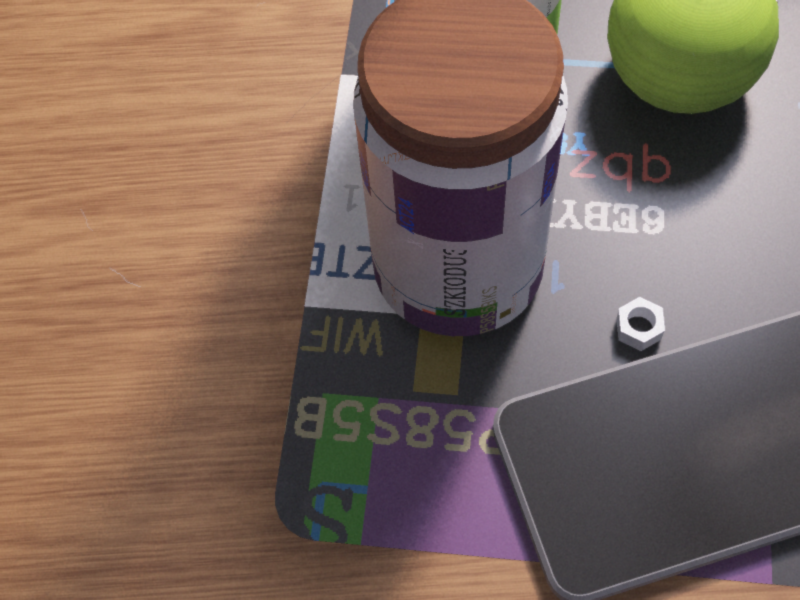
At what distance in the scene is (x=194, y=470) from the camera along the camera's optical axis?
434mm

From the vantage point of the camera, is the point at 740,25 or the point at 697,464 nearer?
the point at 697,464

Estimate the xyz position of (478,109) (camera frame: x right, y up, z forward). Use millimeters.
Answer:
(23, 55, 343)

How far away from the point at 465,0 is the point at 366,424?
0.160 m

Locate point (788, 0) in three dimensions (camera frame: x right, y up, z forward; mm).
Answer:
(169, 130, 520)

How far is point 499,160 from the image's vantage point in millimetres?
350

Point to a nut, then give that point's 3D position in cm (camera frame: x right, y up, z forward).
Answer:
[641,311], at (9.1, -0.4, 45.1)

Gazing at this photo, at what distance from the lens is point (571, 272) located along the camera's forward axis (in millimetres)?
464

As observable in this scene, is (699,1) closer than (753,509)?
No

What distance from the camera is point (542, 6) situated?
462mm

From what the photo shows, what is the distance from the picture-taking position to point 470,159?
1.133 ft

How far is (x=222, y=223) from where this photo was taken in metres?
0.481

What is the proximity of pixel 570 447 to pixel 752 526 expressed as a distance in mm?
67

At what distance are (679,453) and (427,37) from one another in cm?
17.3

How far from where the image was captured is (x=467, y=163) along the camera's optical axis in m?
0.347

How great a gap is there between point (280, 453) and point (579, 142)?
0.581 ft

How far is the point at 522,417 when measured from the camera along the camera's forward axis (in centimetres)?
43.0

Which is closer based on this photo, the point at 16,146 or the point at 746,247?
the point at 746,247
